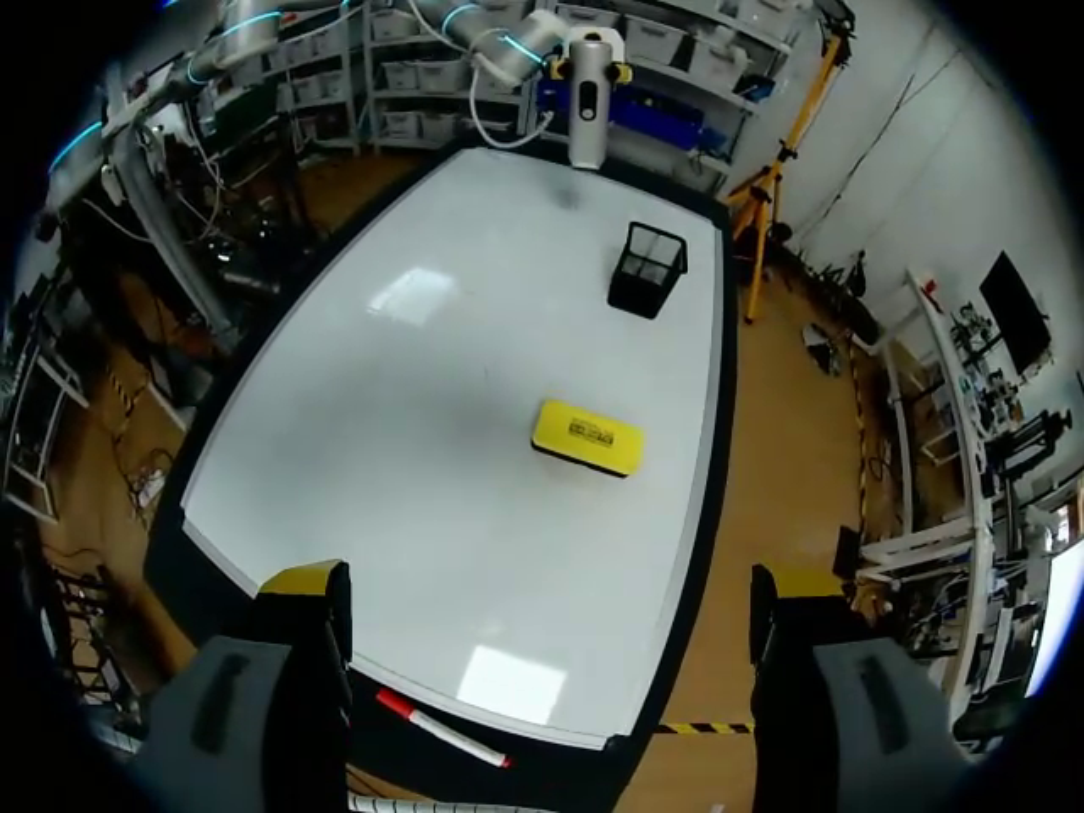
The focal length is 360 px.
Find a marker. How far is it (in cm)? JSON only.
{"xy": [385, 695], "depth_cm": 23.1}
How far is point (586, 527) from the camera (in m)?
0.337
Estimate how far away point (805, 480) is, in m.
1.304
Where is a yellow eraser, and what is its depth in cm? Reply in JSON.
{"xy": [569, 432], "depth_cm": 35.1}
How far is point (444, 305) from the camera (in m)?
0.426
